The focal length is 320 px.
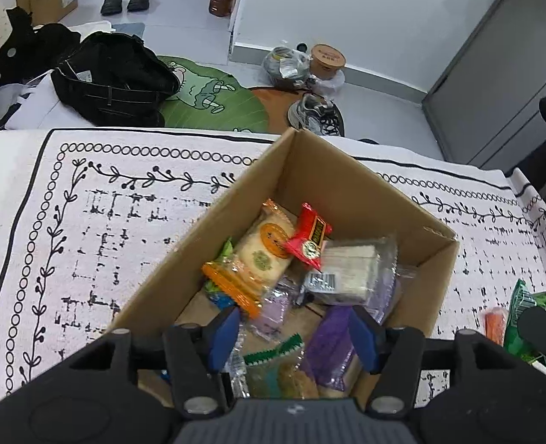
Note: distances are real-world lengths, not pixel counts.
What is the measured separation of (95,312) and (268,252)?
148 mm

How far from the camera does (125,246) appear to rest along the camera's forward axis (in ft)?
0.835

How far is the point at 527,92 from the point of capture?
0.757m

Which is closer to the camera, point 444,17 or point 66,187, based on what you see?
point 66,187

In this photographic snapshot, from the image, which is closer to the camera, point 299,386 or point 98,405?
point 98,405

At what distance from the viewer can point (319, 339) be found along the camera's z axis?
22.0 cm

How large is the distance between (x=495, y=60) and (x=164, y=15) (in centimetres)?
147.3

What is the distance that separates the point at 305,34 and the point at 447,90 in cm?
66.2

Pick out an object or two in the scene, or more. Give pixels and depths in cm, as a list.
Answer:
- cardboard box [342,182]: 24.1 cm
- cracker packet [278,368]: 19.1 cm

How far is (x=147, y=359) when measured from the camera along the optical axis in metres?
0.086

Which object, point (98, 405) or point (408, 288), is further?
point (408, 288)

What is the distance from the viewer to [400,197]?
220mm

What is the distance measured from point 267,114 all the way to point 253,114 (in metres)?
0.047

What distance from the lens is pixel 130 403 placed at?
55 mm

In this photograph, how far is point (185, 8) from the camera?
4.295 feet

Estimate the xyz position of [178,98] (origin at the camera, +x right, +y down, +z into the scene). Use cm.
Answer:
(-31.6, -40.8, 96.9)

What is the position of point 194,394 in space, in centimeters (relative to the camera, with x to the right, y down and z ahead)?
(-1.8, 3.9, 6.3)

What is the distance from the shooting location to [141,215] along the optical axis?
0.272 meters
